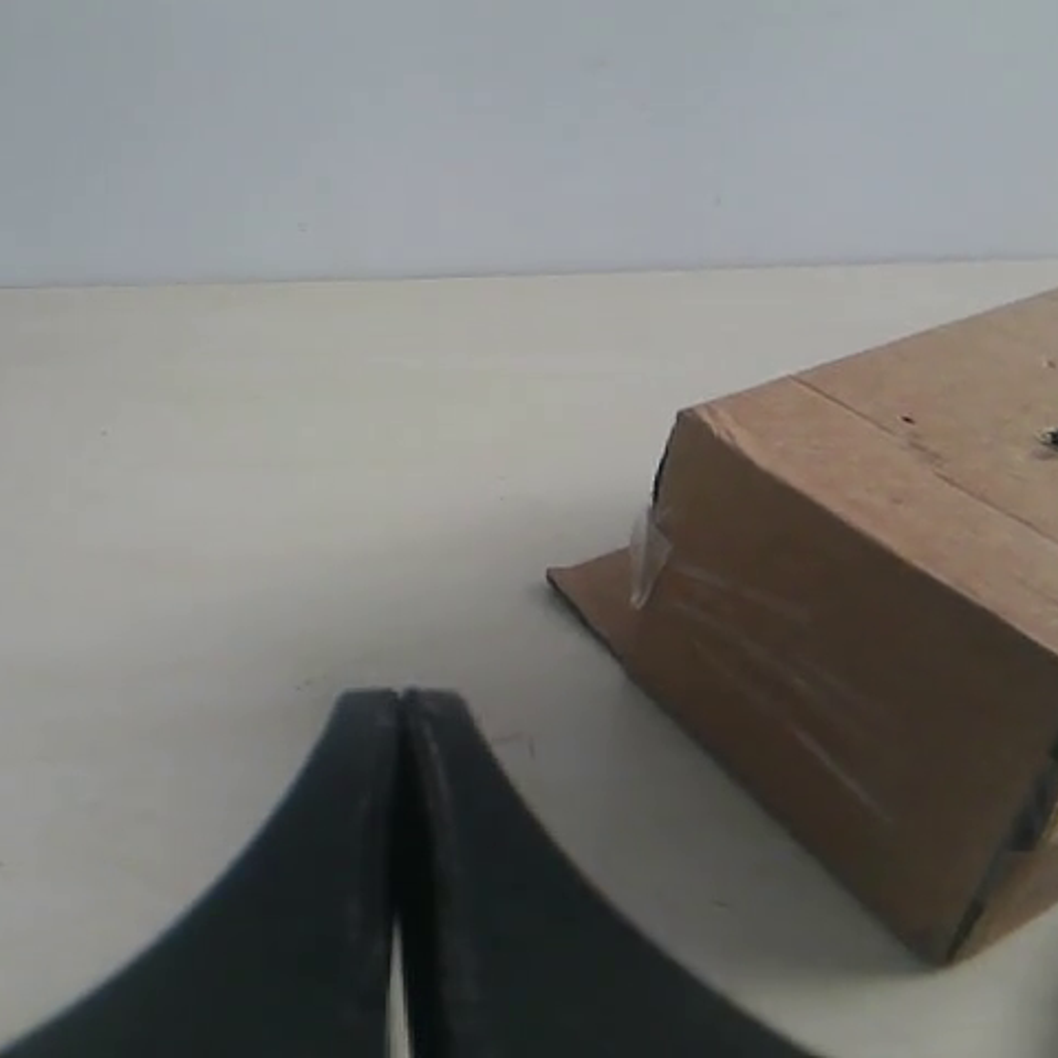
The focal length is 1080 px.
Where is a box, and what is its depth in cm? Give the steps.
Position in the image: (860, 594)
Endpoints: (807, 370), (992, 941)
Size in the image = √((992 - 807)² + (941 - 370)²) = 600 px
Real size ≈ 16.8 cm
Depth = focal length × real size / size in the image = 1080 × 16.8 / 600 = 30.2 cm
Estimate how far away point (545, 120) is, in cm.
62.4
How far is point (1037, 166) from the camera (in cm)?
65.4
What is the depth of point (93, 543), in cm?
45.3
